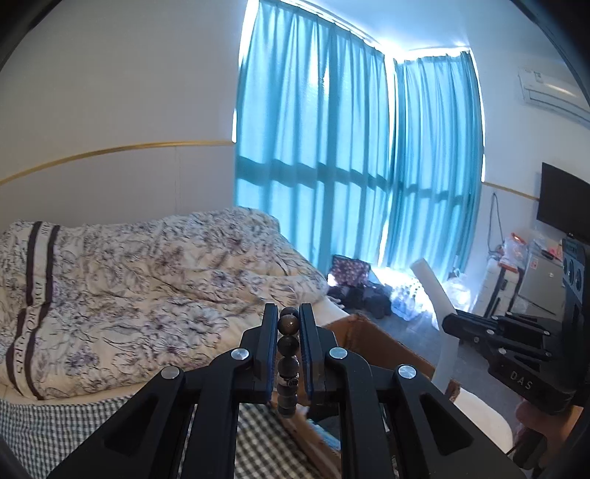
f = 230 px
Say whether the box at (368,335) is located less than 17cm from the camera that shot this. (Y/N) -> N
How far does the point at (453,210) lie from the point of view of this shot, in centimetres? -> 158.2cm or so.
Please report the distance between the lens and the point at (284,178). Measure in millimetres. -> Somewhere near 1450mm.
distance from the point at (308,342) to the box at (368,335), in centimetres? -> They're about 39.6cm apart.
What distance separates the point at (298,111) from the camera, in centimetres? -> Around 131.9cm.
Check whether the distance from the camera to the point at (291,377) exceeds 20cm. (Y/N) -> N
